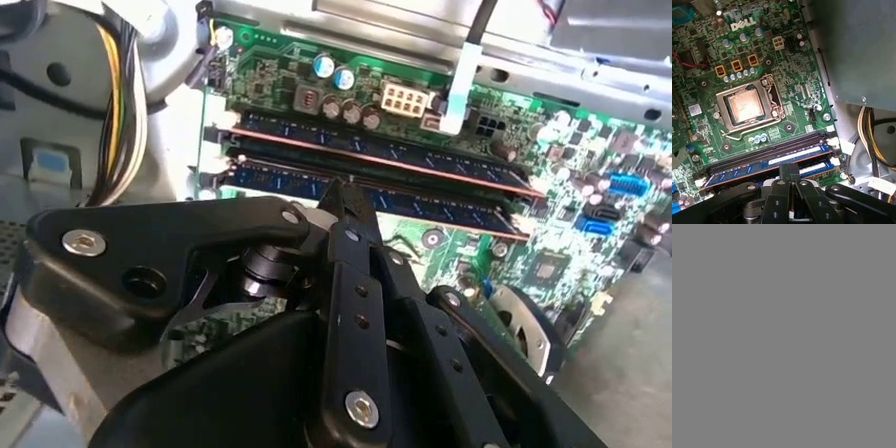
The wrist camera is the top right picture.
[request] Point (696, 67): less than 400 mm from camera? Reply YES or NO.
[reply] YES
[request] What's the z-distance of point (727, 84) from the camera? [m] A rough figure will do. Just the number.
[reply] 0.20
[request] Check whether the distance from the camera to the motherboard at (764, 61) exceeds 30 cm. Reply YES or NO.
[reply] NO
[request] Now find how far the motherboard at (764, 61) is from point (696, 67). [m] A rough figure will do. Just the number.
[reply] 0.07
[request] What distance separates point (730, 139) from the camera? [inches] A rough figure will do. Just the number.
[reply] 8
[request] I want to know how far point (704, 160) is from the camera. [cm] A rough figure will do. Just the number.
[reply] 21
